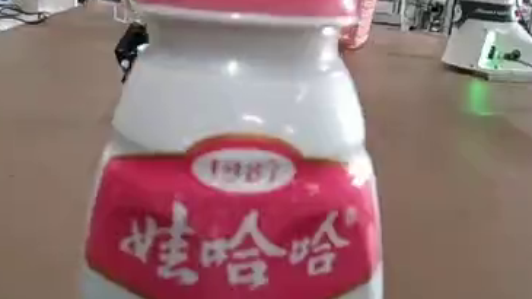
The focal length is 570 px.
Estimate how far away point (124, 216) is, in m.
0.082
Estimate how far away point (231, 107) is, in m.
0.083
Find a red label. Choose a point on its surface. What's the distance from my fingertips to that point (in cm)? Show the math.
Where the fingertips would meet: pixel (243, 295), depth ≈ 15.6 cm
Red label: pixel (236, 234), depth ≈ 7.9 cm
Forward = object depth − fingertip depth = 7.9 − 15.6 = -7.7 cm
Right of the fingertips ≈ 0.3 cm
Down from the fingertips ≈ -3.4 cm
Total distance = √(forward² + right² + down²) = √((-7.7)² + 0.3² + (-3.4)²) = 8.4 cm
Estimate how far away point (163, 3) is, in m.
0.085
